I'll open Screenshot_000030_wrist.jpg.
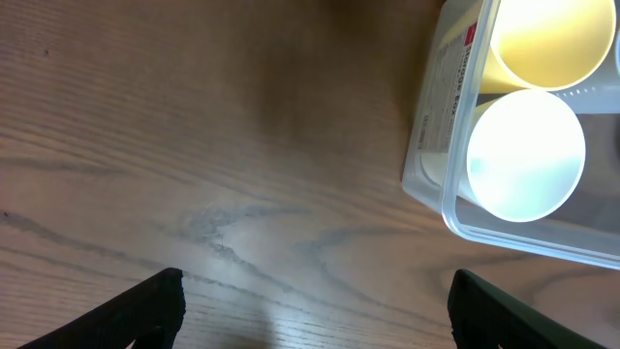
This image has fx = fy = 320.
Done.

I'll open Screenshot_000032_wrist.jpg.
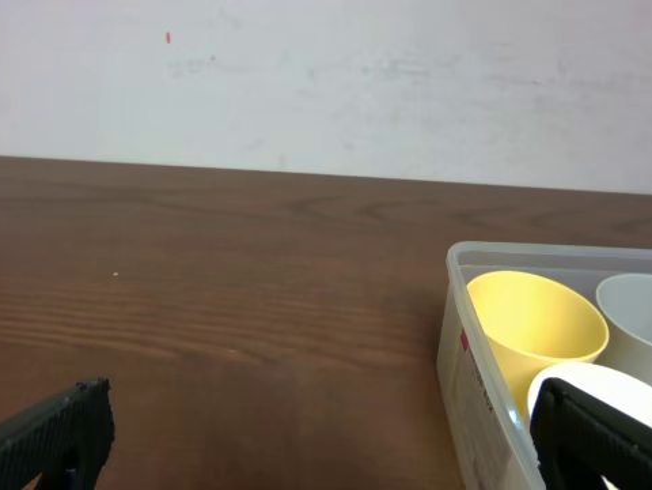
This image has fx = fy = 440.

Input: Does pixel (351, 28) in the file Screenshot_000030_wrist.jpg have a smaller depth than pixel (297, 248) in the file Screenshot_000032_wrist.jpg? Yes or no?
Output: Yes
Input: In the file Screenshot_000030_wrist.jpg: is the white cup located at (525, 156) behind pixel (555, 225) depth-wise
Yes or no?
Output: No
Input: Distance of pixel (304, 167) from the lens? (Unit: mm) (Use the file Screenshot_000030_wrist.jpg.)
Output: 260
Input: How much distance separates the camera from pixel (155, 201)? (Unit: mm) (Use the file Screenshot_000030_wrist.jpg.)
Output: 250
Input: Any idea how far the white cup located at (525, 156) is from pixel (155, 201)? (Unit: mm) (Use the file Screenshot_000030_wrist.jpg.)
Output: 264
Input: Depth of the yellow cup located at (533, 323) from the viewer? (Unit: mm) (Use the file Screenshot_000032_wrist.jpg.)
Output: 285
